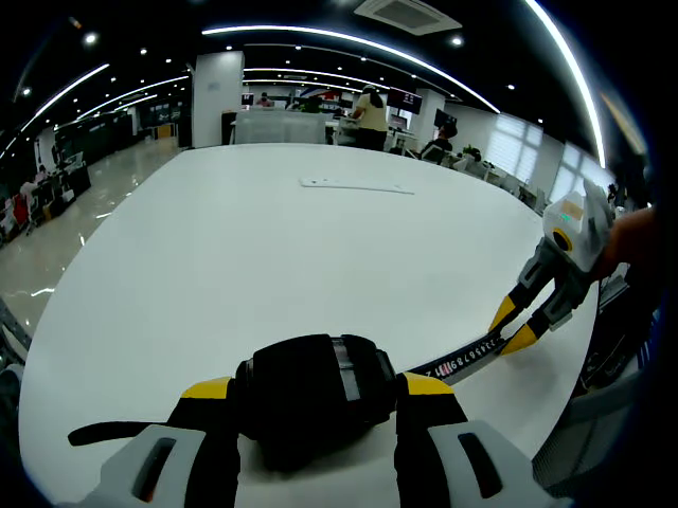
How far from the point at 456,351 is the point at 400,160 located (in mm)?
972

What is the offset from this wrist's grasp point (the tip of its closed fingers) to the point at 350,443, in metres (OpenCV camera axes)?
(0.011, 0.064, 0.008)

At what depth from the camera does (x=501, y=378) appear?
16.5 cm

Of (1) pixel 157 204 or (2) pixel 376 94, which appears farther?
(2) pixel 376 94

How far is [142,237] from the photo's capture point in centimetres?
26.4

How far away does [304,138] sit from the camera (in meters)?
0.981

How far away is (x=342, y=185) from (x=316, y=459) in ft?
1.642

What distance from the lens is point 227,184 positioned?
43.7cm

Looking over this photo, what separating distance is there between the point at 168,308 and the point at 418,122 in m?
7.189

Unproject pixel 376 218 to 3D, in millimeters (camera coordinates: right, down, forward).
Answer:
(84, -90, 384)

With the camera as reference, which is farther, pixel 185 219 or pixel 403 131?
pixel 403 131

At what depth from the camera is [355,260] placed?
0.283 meters

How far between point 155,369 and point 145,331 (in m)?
0.045

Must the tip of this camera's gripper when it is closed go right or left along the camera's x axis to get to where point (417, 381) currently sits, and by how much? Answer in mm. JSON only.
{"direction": "right", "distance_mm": 37}

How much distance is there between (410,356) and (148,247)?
359 millimetres

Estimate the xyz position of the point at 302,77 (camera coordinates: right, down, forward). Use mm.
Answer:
(-778, -5674, 4827)

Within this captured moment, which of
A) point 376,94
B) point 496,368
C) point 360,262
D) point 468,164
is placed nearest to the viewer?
point 496,368

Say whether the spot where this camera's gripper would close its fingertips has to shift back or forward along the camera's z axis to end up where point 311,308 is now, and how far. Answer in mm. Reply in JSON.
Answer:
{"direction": "forward", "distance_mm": 100}

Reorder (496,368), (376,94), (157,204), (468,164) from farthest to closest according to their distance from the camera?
1. (468,164)
2. (376,94)
3. (157,204)
4. (496,368)

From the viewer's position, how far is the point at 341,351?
0.093m

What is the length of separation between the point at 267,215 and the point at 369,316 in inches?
9.13

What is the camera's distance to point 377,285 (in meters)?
0.253

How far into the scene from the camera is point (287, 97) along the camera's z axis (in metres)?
4.979

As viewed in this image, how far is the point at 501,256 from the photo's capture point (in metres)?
0.367

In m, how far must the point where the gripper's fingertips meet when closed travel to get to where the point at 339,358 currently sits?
0.033

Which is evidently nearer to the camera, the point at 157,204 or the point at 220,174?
the point at 157,204

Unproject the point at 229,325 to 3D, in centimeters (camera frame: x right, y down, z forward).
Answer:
(-9.0, 5.1, 18.6)
